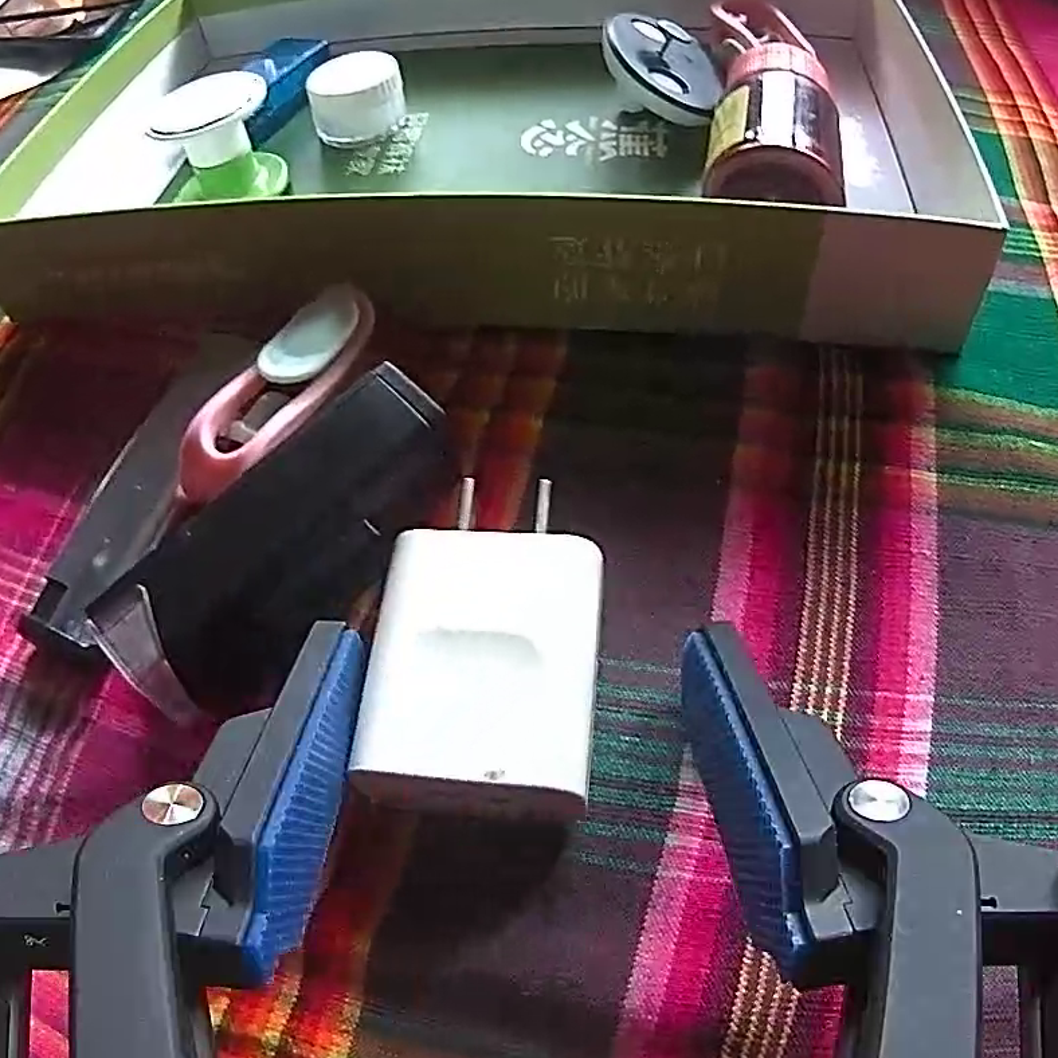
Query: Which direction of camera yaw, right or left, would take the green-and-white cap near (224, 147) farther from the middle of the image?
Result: Right
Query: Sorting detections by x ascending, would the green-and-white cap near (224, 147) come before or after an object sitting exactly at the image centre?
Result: Before
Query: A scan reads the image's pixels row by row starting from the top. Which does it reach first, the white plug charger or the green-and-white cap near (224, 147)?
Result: The green-and-white cap
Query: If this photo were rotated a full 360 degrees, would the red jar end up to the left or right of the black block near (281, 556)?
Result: Right
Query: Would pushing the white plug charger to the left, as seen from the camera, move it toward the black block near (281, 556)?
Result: Yes
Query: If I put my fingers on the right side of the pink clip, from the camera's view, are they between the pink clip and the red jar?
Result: Yes
